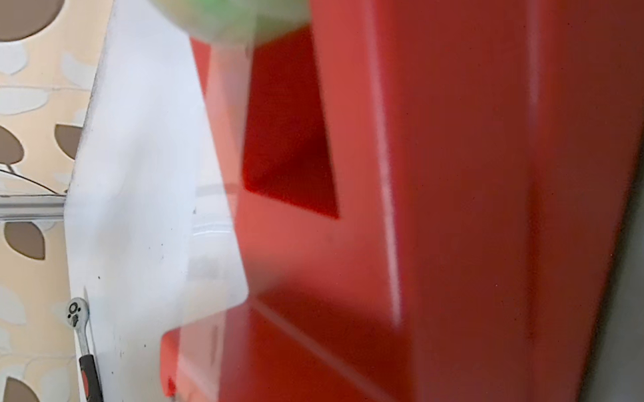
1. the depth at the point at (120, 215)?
Roughly 376 mm.
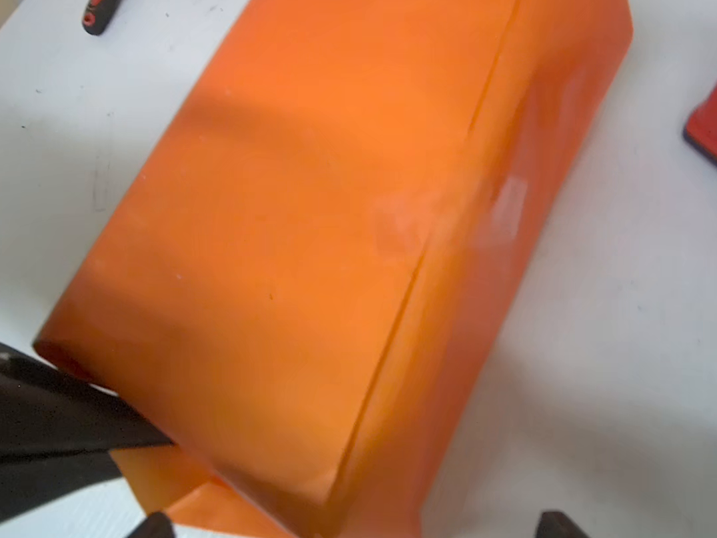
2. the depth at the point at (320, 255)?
Roughly 122 mm.
